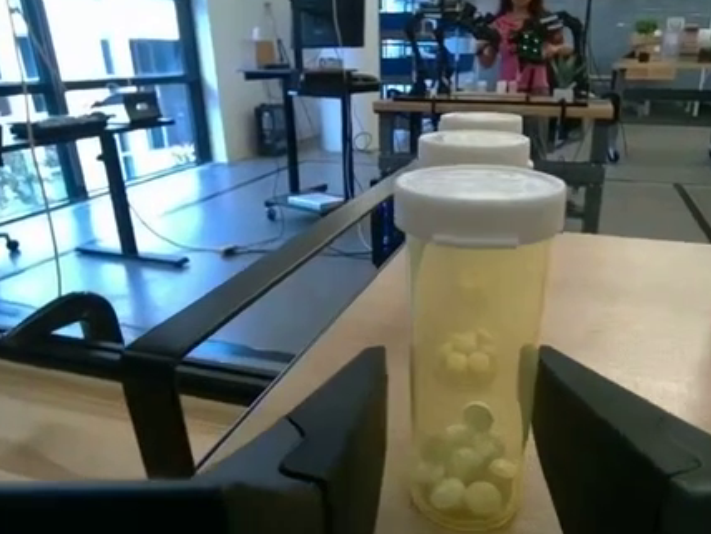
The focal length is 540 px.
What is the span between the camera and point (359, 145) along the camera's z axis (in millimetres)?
3649

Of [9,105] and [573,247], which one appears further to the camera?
[9,105]

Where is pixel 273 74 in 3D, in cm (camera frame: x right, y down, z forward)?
(-46.2, -111.0, 318.2)

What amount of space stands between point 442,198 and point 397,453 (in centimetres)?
6.4

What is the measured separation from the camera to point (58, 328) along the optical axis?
1.532 ft

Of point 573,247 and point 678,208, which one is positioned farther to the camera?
point 678,208

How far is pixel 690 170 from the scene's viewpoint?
4513 mm

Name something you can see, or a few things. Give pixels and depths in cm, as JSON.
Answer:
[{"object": "white cap", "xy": [480, 208], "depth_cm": 7.6}]

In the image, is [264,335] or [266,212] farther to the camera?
[266,212]

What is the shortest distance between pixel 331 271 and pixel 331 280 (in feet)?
0.395

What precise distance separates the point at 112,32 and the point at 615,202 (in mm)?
3917

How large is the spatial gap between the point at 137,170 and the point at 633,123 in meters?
4.593

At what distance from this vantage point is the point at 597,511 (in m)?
0.069

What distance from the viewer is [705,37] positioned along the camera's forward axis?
4.559 meters

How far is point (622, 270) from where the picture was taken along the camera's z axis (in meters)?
0.214

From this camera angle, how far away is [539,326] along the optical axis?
0.284ft

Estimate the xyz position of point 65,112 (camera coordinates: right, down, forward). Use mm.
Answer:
(-1954, -1049, 3890)

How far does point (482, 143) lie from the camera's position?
0.399 feet
